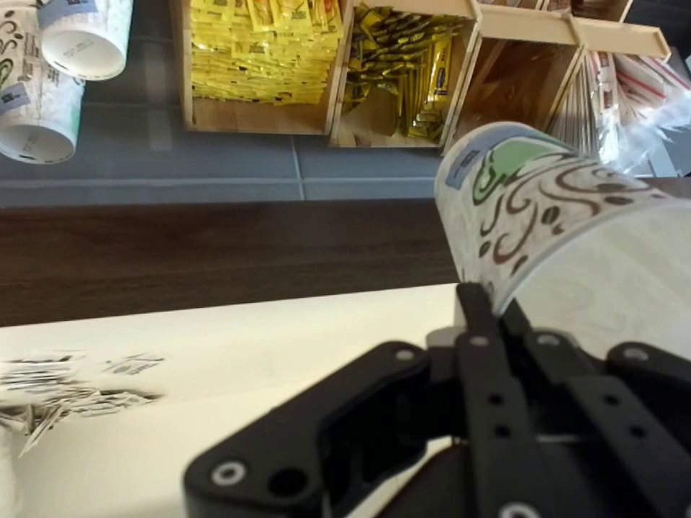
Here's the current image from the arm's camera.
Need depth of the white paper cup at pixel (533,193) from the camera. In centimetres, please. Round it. 16 centimetres
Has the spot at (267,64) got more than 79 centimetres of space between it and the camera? Nope
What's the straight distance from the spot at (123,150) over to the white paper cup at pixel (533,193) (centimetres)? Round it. 57 centimetres
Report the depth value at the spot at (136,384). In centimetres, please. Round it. 39 centimetres
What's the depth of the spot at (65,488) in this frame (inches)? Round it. 19 inches
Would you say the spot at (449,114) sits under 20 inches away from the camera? Nope
